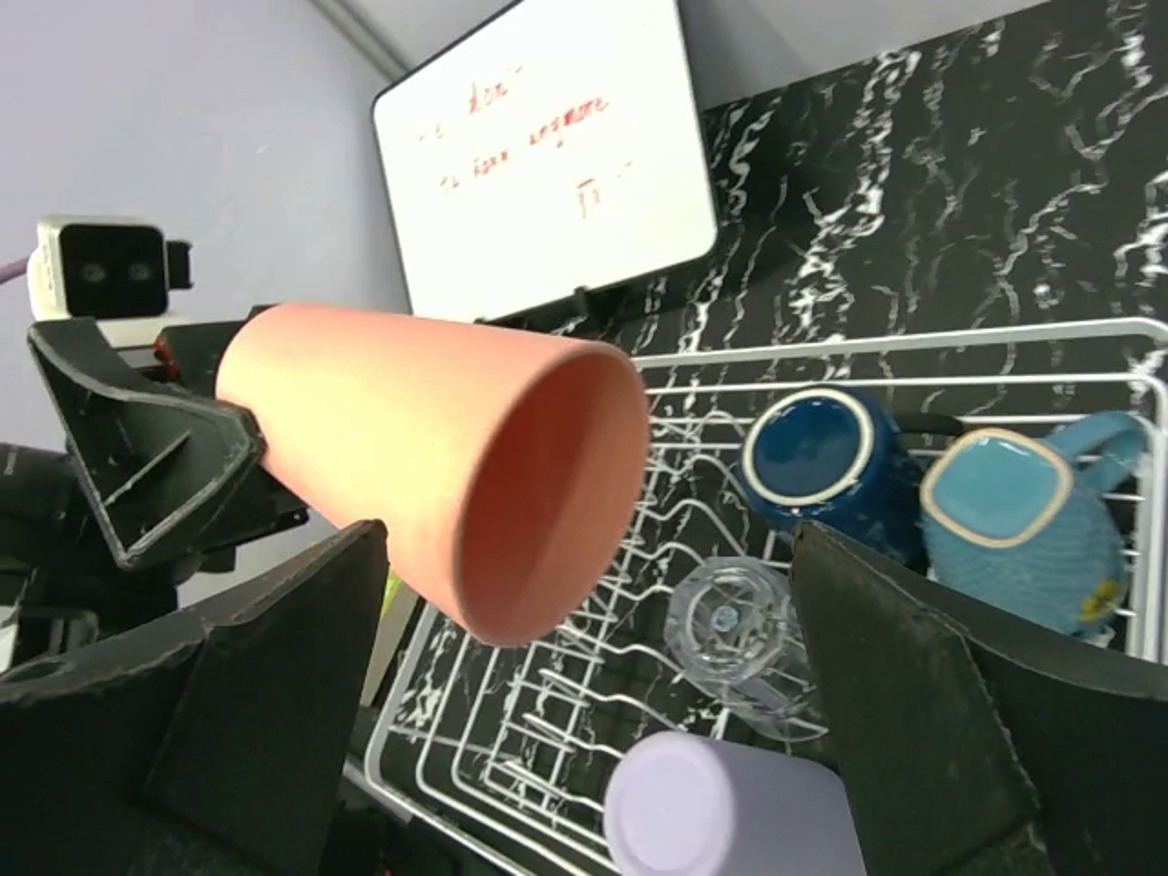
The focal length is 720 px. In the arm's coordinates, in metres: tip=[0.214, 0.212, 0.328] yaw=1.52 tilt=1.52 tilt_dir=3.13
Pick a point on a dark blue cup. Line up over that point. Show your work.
Dark blue cup: at (825, 460)
Going straight down, the gripper lands at: (978, 786)
Error right in the picture ≈ -0.005 m
Error up in the picture ≈ 0.140 m
Picture right, in the arm's axes = (cos(yaw), sin(yaw)) = (cos(1.52), sin(1.52)) = (0.051, 0.999)
Picture up, in the arm's axes = (-sin(yaw), cos(yaw)) = (-0.999, 0.051)
Move = error right × picture right + error up × picture up = -0.005 × (0.051, 0.999) + 0.140 × (-0.999, 0.051) = (-0.140, 0.002) m
New position = tip + move = (0.214, 0.212) + (-0.140, 0.002) = (0.074, 0.214) m
Distance to move = √((-0.140)² + 0.002²) = 0.140 m
Lined up already (within 0.02 m)? 0.140 ≥ 0.02, so no
